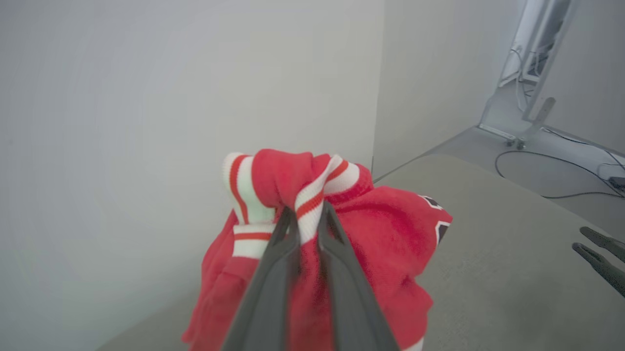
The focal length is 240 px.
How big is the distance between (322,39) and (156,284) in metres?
0.69

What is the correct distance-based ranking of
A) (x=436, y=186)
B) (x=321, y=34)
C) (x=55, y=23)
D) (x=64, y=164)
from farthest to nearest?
(x=436, y=186) > (x=321, y=34) > (x=64, y=164) > (x=55, y=23)

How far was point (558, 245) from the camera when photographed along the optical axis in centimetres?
49.3

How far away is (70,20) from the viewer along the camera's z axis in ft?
0.98

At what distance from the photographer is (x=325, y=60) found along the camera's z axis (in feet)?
1.80

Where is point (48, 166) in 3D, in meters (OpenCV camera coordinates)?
(-0.411, 0.000, 0.354)

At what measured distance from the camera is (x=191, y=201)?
0.52 metres

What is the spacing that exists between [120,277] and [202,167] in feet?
0.98

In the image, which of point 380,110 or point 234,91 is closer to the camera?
point 234,91

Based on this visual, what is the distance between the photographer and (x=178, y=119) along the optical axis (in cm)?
43.3

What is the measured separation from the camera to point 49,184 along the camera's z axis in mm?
364

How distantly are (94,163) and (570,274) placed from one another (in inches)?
35.24

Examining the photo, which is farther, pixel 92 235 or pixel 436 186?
pixel 436 186

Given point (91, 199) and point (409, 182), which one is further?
point (409, 182)

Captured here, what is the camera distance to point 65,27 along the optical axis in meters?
0.30

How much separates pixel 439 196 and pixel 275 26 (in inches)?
21.83

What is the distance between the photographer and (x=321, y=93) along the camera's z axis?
585 mm

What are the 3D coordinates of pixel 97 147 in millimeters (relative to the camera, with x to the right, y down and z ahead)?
(-350, -30, 382)

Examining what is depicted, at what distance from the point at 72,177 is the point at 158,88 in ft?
0.67

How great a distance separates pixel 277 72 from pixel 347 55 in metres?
0.19

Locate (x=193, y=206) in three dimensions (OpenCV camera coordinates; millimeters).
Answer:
(-263, 88, 529)

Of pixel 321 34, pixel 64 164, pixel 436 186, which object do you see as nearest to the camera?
pixel 64 164

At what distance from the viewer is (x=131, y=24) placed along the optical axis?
336mm
